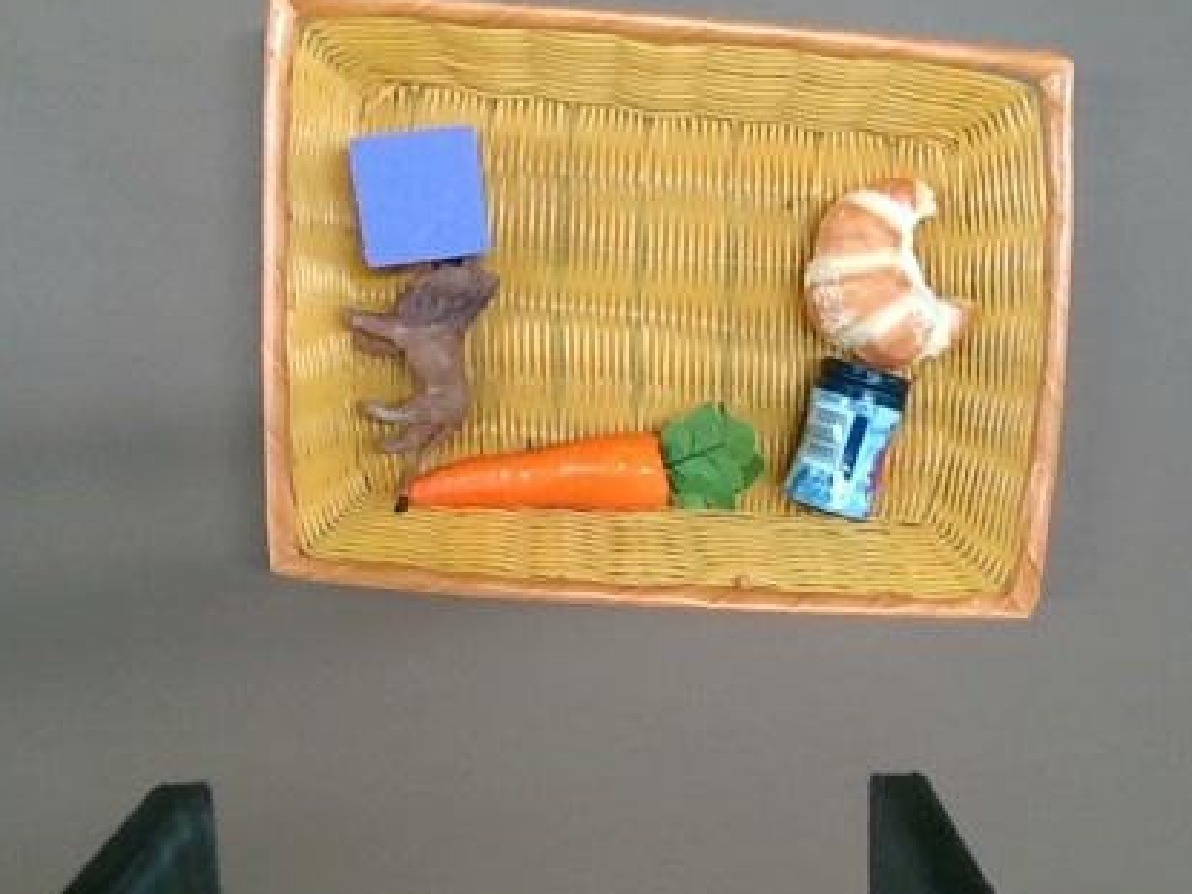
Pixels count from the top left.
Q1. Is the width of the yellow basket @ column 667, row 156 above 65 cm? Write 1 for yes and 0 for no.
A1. 0

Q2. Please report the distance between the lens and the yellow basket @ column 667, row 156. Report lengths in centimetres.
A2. Looking through the camera, the yellow basket @ column 667, row 156 is about 59.1 cm away.

